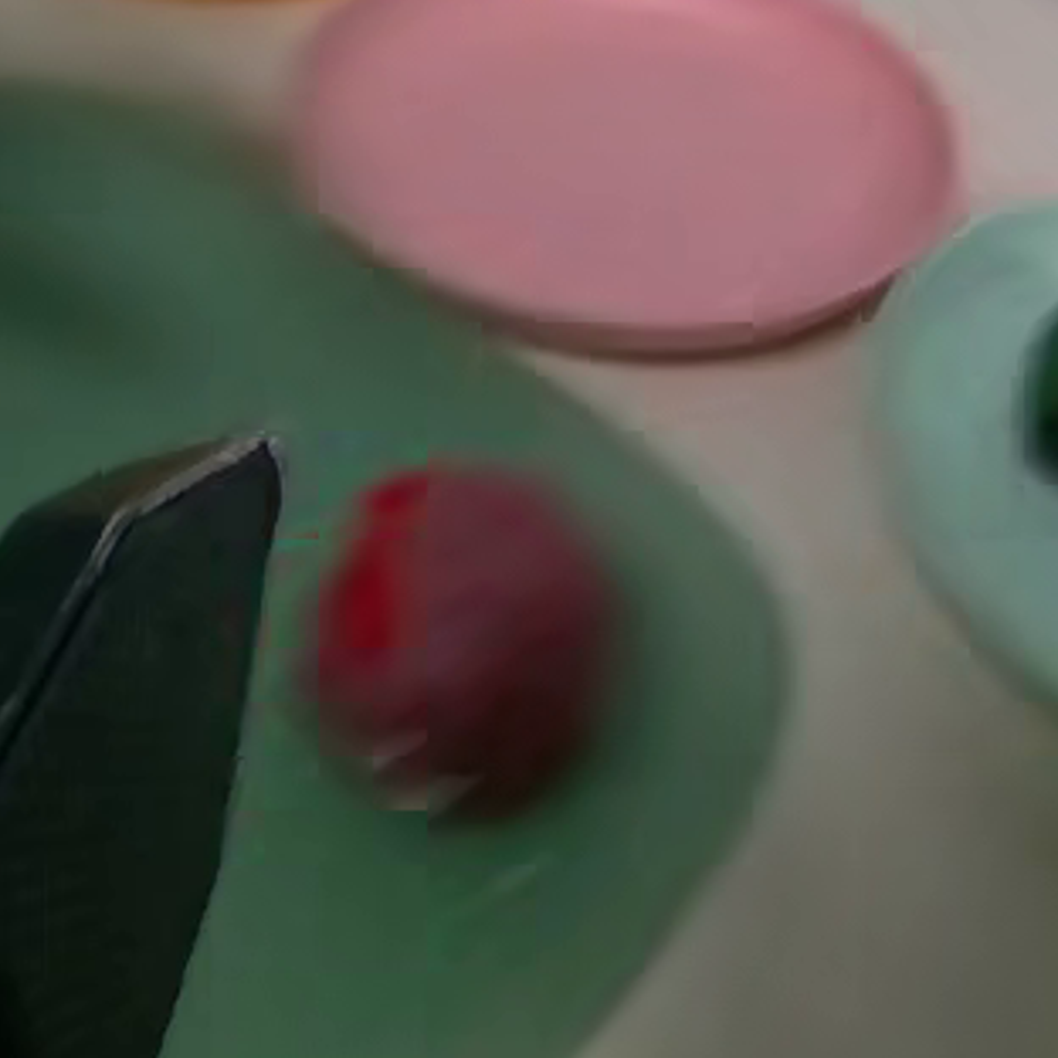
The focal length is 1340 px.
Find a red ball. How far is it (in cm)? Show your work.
Pixel: (466, 598)
Edge pixels: (440, 807), (485, 474)
Apparent span = √((485 - 440)² + (807 - 474)²) = 336 px
Physical span ≈ 5.7 cm
Depth = focal length · physical span / apparent span = 1340 · 5.7 / 336 = 22.7 cm
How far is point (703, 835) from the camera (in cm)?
24.3
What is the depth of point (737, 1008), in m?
0.223
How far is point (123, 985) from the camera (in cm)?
6.9
